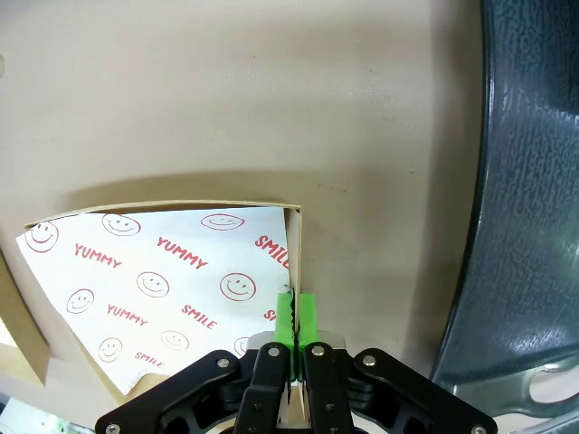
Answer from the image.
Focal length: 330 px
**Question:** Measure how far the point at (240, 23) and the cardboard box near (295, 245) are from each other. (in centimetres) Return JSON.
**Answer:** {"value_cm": 9.4}

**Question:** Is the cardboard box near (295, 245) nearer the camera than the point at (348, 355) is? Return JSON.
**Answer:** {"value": false}

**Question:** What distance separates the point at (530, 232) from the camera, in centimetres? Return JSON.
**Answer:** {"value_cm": 13.3}

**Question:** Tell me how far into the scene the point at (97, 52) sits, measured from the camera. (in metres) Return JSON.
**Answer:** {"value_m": 0.111}

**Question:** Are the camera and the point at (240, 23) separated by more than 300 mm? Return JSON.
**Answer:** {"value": false}

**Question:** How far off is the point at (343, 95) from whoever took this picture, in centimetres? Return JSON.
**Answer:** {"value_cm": 11.8}

